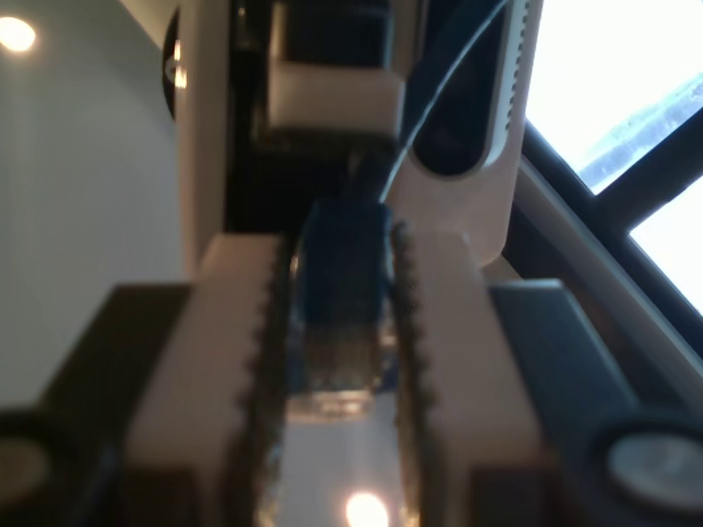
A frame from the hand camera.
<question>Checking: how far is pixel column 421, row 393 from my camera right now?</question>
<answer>It's roughly 8.3 cm from the lens.</answer>
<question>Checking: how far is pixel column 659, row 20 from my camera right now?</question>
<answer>It's roughly 253.4 cm from the lens.</answer>
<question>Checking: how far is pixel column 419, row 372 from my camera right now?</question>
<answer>It's roughly 8.6 cm from the lens.</answer>
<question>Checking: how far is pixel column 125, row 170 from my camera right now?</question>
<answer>It's roughly 168.4 cm from the lens.</answer>
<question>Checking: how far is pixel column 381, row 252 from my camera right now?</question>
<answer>It's roughly 12.6 cm from the lens.</answer>
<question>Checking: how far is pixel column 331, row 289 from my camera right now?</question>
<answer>It's roughly 11.5 cm from the lens.</answer>
